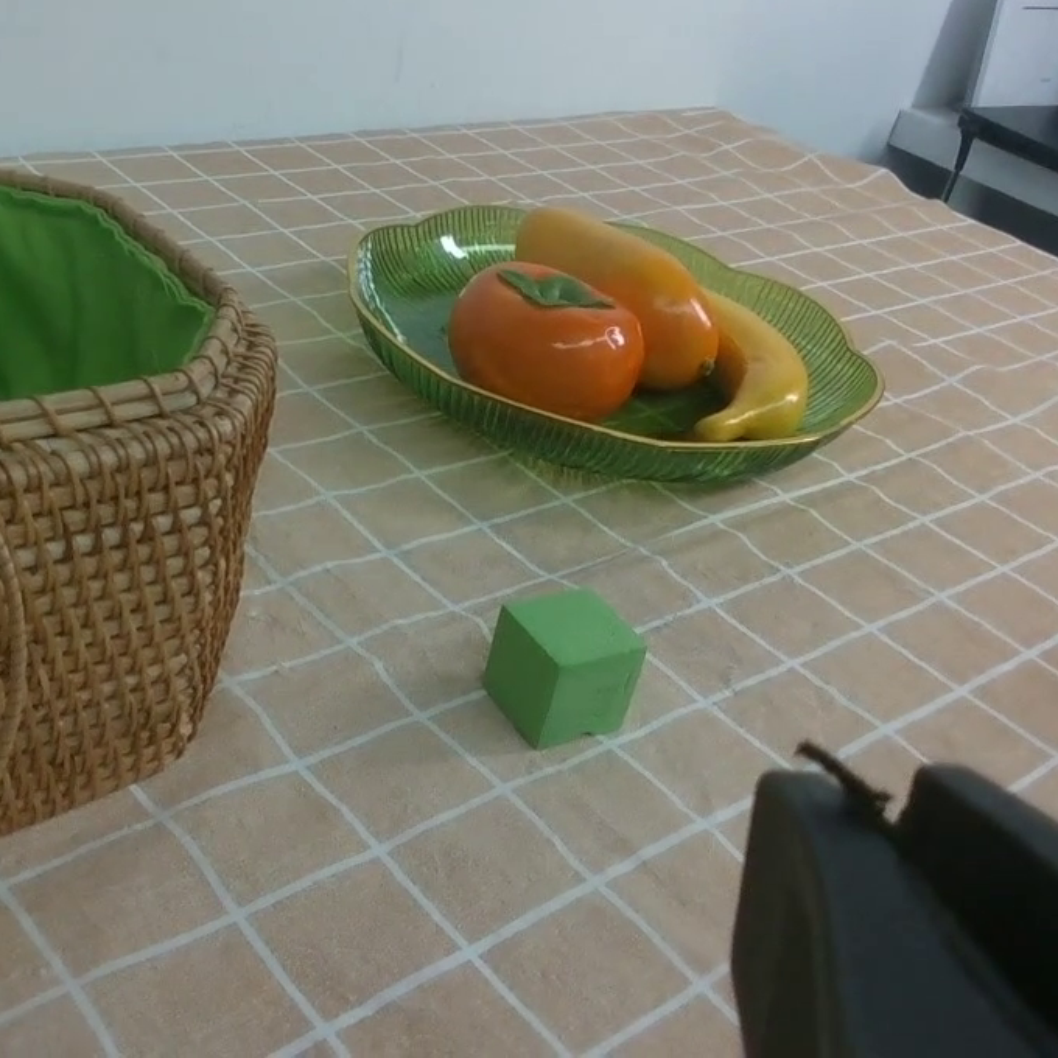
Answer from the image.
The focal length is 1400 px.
> Compared with the banana, which side edge of the frame is the persimmon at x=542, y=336 closer to, left or right?
Left
> Were the wrist camera rolled upside down about its lens axis, would the persimmon show up to the left or right of the banana?
Right
